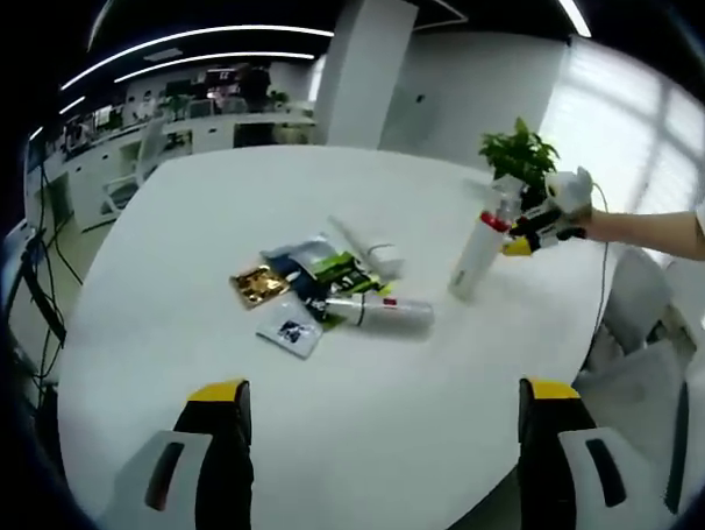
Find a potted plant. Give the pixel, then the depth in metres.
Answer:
(519,148), 0.759 metres

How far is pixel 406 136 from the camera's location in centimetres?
299.3

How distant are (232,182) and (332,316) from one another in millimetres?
485

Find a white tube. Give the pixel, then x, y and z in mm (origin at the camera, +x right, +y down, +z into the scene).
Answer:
(365, 247), at (20, -26, 366)

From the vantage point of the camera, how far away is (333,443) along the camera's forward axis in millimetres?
163

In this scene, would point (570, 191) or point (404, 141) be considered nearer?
point (570, 191)

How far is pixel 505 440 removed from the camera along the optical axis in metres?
0.164

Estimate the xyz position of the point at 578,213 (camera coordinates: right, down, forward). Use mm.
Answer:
(346, -87, 255)

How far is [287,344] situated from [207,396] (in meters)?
0.157

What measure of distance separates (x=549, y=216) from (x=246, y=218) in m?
0.539

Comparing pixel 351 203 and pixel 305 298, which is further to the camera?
pixel 351 203

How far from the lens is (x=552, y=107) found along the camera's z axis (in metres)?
1.323

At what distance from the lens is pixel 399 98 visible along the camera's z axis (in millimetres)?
2885

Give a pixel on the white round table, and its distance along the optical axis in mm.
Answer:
[214,200], 462 mm

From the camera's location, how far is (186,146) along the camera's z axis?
2863mm

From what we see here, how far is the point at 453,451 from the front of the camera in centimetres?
16.1

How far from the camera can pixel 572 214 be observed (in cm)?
26.0

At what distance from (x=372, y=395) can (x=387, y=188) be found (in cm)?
57.6

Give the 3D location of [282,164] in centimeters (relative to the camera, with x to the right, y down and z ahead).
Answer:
(-22.6, -31.4, 71.0)

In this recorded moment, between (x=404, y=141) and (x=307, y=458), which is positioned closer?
(x=307, y=458)
